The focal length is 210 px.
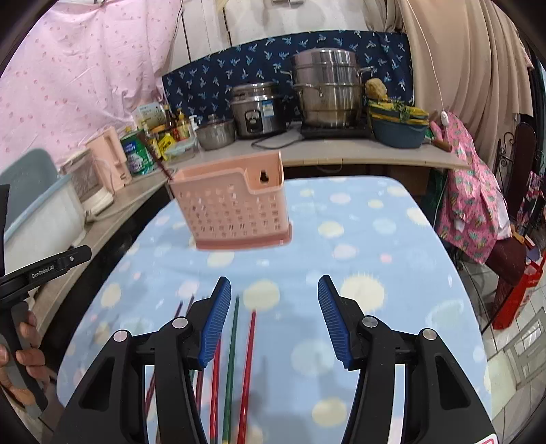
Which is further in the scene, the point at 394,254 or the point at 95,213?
the point at 95,213

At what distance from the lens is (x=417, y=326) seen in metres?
0.196

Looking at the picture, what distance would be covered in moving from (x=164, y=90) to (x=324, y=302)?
1.471 m

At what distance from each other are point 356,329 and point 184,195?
0.320 m

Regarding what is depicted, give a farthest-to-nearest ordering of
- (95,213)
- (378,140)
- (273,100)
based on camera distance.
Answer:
(273,100) → (378,140) → (95,213)

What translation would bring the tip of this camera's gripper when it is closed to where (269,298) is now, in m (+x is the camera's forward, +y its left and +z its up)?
(0.151, 0.008, -0.058)

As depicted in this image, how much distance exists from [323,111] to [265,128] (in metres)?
0.275

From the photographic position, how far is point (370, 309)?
9.27 inches

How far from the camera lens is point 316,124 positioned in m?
0.747

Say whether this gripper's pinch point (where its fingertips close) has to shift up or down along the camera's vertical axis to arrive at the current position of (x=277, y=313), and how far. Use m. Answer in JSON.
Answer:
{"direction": "down", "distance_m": 0.072}

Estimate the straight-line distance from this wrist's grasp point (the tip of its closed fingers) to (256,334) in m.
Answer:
0.146

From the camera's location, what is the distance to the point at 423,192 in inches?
27.45

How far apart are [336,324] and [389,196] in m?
0.438

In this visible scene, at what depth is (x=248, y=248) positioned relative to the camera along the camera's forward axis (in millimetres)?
369

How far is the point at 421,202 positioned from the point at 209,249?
2.753 feet

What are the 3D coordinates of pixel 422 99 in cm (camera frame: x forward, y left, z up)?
(70.0, -73.0, 63.8)

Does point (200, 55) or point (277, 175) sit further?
point (200, 55)

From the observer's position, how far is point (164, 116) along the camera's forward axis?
1046mm

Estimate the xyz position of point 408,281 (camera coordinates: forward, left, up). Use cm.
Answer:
(25.0, -19.1, -7.4)

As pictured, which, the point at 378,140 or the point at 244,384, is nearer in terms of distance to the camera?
the point at 244,384

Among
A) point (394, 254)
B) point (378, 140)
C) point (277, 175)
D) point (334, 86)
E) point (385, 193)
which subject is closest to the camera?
point (394, 254)

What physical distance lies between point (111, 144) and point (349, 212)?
0.817m

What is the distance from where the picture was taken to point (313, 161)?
595mm

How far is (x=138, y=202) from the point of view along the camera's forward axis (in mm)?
508

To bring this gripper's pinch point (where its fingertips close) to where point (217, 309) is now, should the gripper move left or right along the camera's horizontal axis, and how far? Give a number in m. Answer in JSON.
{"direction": "left", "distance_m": 0.028}

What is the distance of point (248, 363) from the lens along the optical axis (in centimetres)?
20.9

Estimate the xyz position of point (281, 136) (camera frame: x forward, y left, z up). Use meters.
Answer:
(0.883, -0.032, 0.417)
